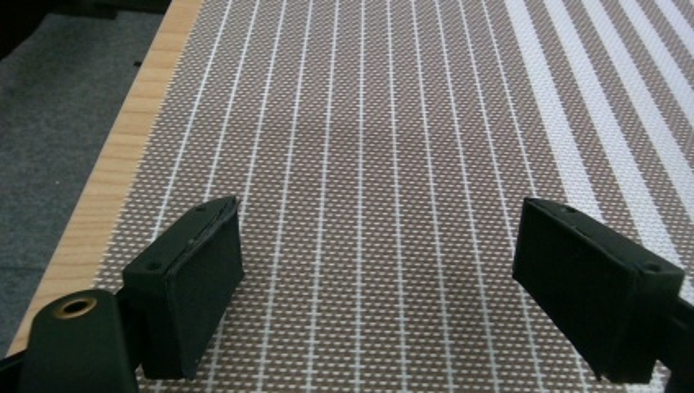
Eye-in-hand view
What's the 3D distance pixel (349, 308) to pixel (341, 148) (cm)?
My estimate is 5.8 cm.

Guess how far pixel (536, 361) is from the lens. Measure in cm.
Approximately 10.0 cm.

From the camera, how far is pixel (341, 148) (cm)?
That's 13.1 cm.

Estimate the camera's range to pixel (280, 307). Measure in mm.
Roughly 102 mm.

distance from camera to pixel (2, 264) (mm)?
Around 710 mm.

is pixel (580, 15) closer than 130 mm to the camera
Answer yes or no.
no

